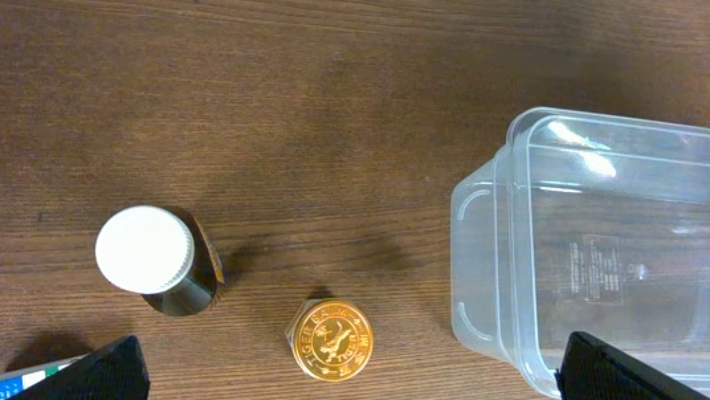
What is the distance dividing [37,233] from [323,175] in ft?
0.550

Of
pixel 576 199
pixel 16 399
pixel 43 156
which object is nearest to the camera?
pixel 16 399

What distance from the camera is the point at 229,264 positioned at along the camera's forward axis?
258 millimetres

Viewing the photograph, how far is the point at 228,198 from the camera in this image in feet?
0.874

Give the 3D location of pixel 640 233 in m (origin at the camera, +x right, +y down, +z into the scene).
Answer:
(0.215, 0.026, 0.320)

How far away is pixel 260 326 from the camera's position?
0.829 ft

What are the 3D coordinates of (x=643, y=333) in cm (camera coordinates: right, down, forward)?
(20.6, 9.5, 30.2)

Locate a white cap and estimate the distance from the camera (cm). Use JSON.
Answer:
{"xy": [149, 254], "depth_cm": 14.7}

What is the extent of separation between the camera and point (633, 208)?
32.3cm

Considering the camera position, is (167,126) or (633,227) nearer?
(167,126)

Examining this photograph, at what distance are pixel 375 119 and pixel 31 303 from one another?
0.231 m

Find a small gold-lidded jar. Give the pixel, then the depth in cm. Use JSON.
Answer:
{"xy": [329, 338], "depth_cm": 20.9}

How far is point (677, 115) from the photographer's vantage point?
356 mm

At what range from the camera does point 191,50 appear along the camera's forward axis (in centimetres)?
28.4

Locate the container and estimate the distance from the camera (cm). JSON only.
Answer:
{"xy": [621, 272], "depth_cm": 30.9}

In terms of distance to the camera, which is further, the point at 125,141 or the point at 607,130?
the point at 125,141

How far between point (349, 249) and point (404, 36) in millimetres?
164

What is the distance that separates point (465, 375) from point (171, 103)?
25.4cm

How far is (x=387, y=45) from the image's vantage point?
0.315 metres

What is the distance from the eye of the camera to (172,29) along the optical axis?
0.934 feet
